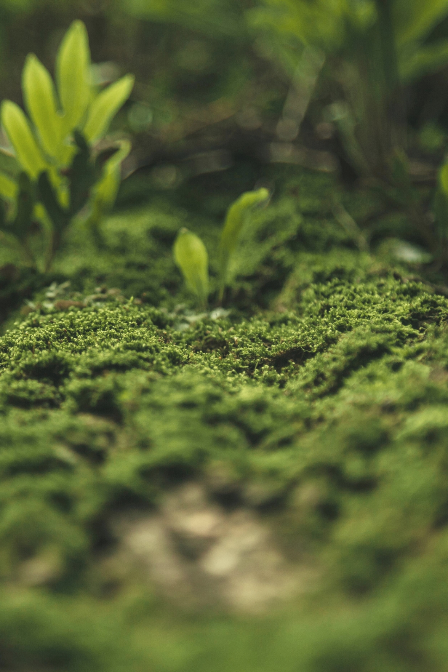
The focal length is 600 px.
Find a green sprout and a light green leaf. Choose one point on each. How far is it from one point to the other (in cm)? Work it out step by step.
Green sprout: at (227, 247), depth ≈ 18.0 cm
Light green leaf: at (73, 76), depth ≈ 19.4 cm
Offset in the image plane ≈ 7.6 cm
Depth offset = 19.4 − 18.0 = 1.4 cm
Total distance = √(offset in the image plane² + depth offset²) = √(7.6² + 1.4²) = 7.7 cm
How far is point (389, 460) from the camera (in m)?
0.120
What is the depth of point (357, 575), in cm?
10.6
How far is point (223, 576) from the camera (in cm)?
11.0
